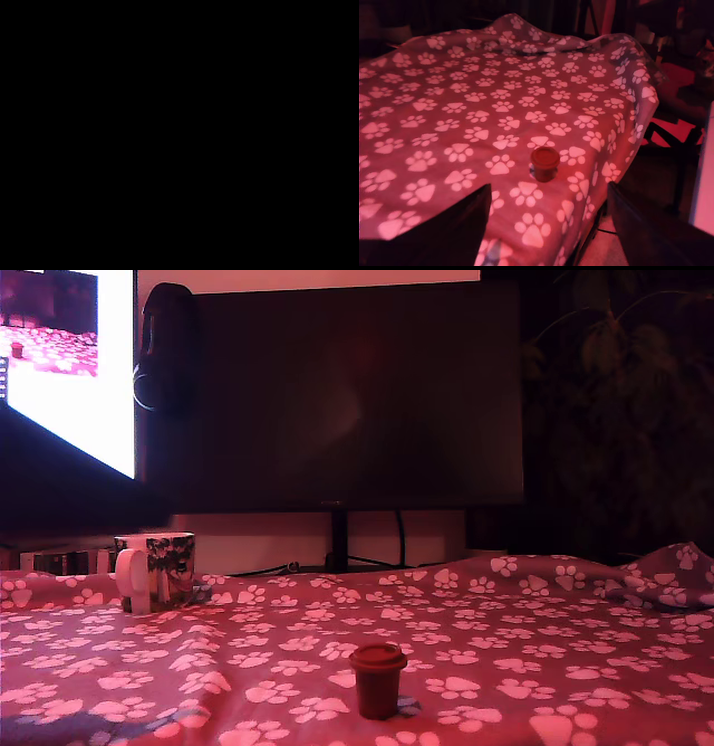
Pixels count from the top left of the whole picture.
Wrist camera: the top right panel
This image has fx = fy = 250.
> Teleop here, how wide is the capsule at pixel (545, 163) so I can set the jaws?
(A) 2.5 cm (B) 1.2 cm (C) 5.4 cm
A
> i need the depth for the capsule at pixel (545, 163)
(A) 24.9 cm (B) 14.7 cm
A
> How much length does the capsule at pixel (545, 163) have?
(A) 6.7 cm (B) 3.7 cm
B
